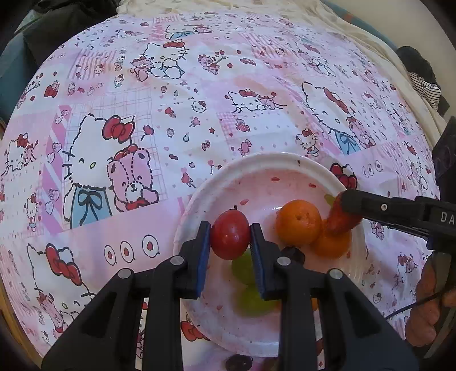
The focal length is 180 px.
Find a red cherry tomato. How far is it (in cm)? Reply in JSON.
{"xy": [230, 232], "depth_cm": 10.6}
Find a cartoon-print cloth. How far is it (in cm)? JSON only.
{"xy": [136, 110], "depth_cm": 16.8}
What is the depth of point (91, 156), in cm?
13.8
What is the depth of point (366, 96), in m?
0.28
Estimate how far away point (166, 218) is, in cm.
13.4
